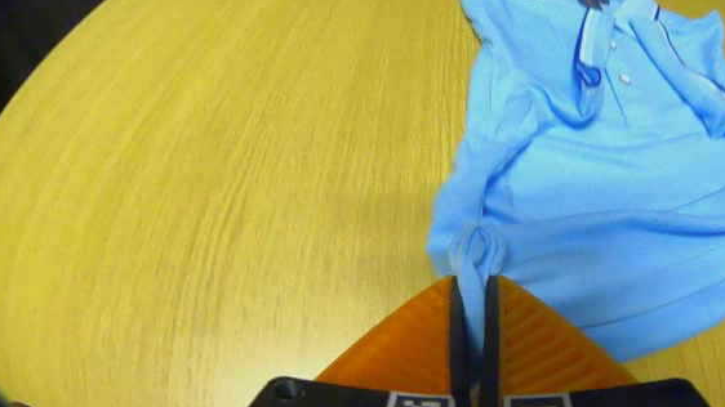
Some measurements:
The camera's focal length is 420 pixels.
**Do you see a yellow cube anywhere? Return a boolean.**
False

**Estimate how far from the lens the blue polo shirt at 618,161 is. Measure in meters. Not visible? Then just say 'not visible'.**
0.220

